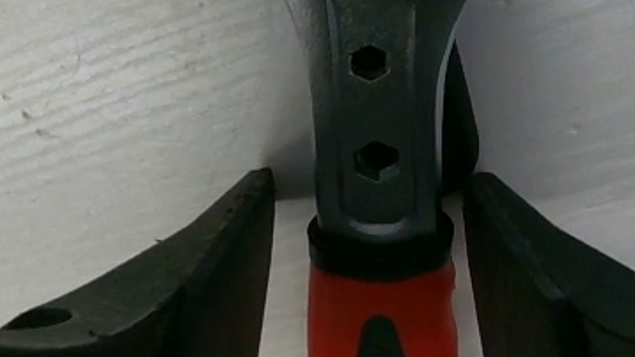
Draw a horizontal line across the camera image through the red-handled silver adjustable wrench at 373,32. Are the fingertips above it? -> no
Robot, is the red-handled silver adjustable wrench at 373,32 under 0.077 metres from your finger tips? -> yes
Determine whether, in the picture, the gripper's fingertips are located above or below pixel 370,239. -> above
